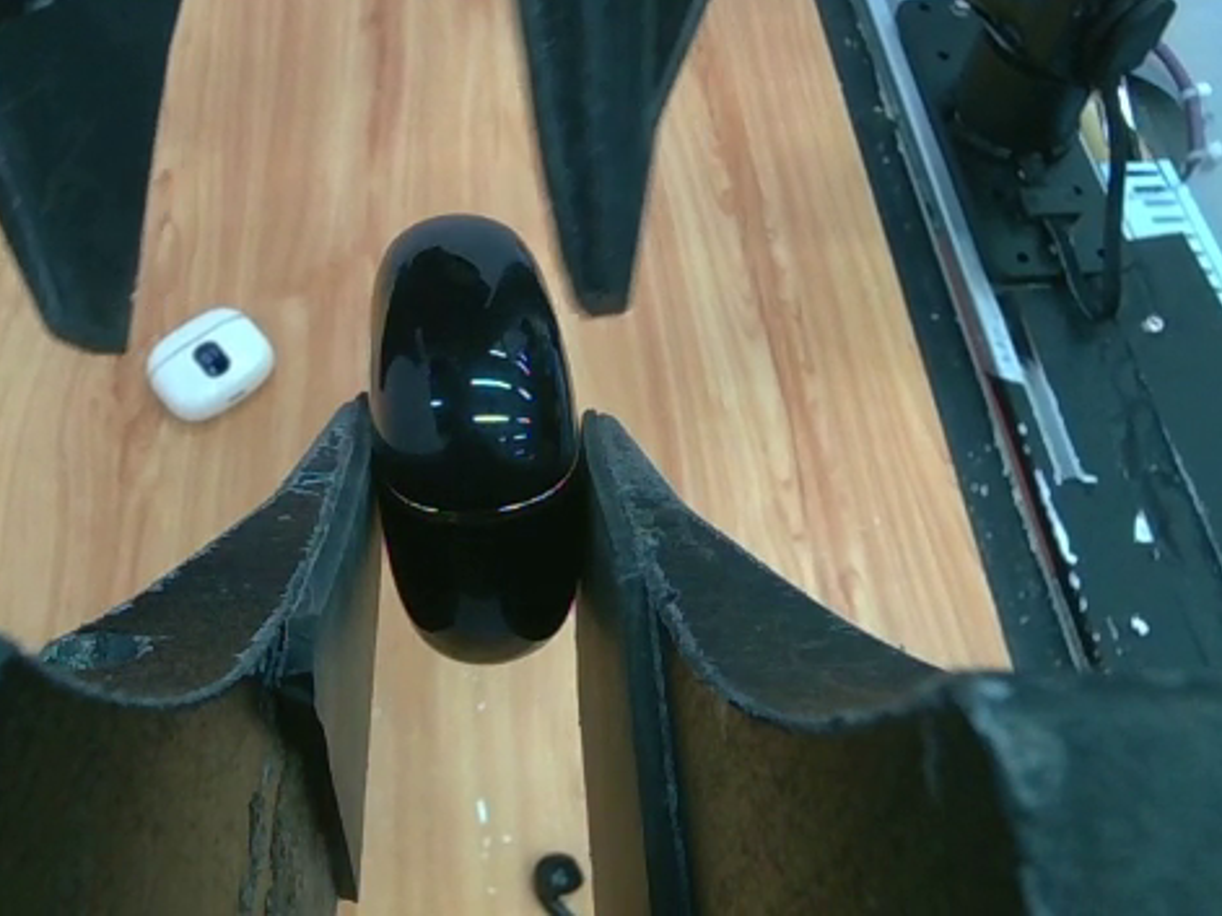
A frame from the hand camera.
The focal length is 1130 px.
What size is the glossy black charging case at (473, 333) along its longest edge?
Answer:
About 0.053 m.
I'm curious how wide the glossy black charging case at (473, 333) is.
Answer:
About 0.022 m.
Guess how far the glossy black charging case at (473, 333) is from the lens.
Answer:
About 0.124 m.
